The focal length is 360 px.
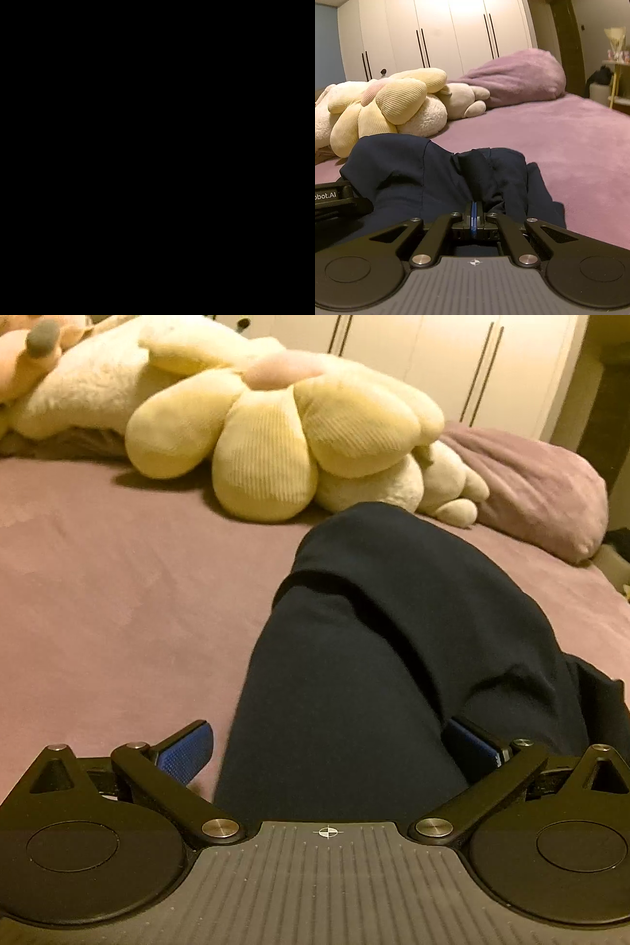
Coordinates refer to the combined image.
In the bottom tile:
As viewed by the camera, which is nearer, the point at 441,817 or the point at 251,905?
the point at 251,905

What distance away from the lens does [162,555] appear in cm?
34.5

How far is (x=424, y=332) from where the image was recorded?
138.8cm

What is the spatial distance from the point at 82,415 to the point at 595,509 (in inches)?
43.38

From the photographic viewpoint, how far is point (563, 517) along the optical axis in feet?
1.985

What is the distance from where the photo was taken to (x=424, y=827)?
0.061 meters

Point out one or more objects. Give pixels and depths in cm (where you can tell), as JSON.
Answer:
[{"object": "mauve bedspread", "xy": [82, 605], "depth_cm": 25.9}, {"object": "dark navy garment", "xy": [374, 654]}, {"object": "yellow flower cushion", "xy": [276, 426], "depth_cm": 41.8}]

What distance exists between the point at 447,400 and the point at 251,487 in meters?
1.758

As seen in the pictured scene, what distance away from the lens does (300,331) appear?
1.502 metres

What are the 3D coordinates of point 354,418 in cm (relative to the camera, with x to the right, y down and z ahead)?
(4.7, -26.4, 39.7)

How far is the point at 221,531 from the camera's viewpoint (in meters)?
0.412

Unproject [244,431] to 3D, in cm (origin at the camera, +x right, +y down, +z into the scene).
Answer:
(-9.5, -26.1, 42.4)

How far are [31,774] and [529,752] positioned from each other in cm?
13.7

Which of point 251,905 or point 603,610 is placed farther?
point 603,610

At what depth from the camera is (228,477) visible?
1.435 ft

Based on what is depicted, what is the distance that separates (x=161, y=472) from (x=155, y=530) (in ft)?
0.491

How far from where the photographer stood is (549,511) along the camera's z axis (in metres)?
0.609

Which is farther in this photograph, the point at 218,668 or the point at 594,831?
the point at 218,668
